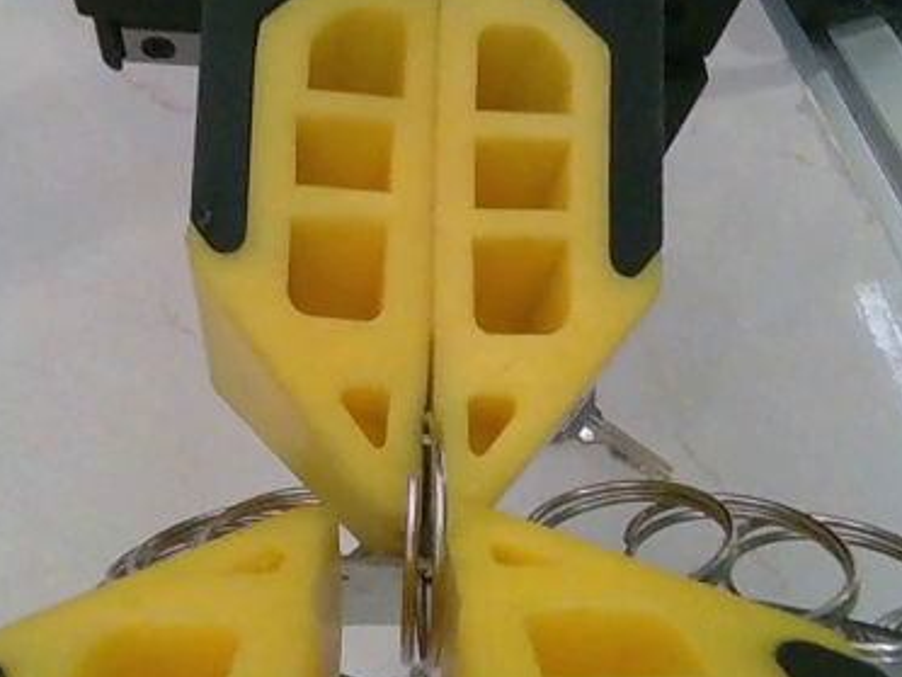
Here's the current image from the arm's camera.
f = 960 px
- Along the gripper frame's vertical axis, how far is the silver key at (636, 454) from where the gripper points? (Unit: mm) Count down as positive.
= 133
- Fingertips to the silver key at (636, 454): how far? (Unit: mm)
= 230
